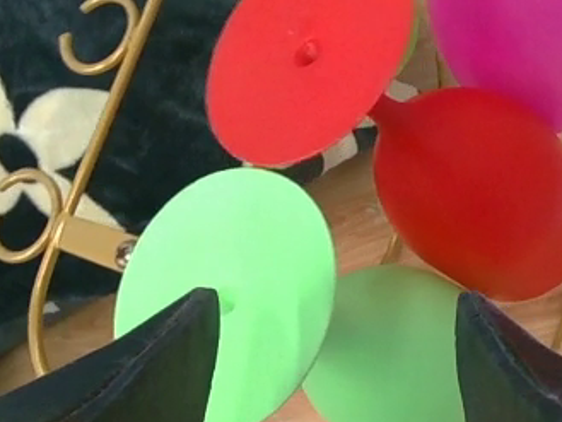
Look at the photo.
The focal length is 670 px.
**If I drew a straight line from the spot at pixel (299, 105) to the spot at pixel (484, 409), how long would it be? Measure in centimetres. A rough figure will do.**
Roughly 10 centimetres.

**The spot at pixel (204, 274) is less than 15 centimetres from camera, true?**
No.

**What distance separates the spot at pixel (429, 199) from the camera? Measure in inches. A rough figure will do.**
Roughly 9 inches.

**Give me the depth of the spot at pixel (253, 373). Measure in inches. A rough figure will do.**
Roughly 7 inches.

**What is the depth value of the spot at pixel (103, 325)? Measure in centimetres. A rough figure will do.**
Roughly 68 centimetres.

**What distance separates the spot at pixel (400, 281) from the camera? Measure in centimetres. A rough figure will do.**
Roughly 26 centimetres.

